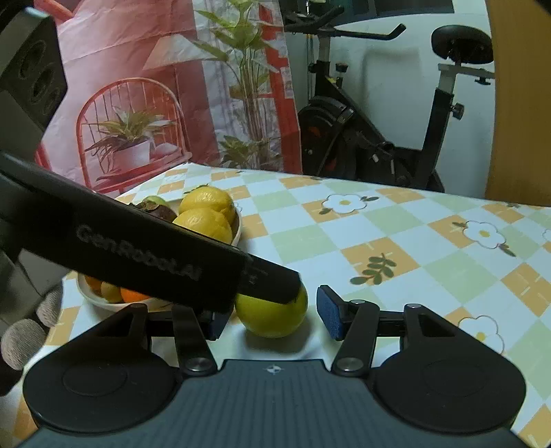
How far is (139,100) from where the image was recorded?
71.6 cm

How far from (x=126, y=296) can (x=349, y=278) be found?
0.181 m

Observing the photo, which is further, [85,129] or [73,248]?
[85,129]

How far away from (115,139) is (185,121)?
0.875 feet

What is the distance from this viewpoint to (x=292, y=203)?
0.329 meters

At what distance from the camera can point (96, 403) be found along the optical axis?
34 millimetres

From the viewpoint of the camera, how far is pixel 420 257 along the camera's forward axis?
0.664ft

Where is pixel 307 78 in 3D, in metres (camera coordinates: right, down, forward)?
(0.195, -0.846, 1.288)

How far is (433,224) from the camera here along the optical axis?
9.47 inches

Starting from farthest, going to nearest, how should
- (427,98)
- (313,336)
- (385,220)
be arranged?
(427,98) > (385,220) > (313,336)

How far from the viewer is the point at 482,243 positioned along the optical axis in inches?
7.70

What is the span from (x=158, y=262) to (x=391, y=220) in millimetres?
255

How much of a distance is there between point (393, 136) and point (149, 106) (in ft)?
3.467

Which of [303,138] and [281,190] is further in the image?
[303,138]

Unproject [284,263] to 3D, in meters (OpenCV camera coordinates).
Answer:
(0.010, 0.032, 0.228)

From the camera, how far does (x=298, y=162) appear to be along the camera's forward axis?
1162 millimetres

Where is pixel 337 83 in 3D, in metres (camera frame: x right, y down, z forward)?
(0.267, -0.597, 0.931)

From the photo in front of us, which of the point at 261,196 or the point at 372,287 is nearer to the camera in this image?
the point at 372,287

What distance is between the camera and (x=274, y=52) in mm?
887

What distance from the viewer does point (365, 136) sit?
92.1 centimetres

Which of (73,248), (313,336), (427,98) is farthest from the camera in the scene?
(427,98)

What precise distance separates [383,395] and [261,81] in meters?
1.078

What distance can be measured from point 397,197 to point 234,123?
798 millimetres
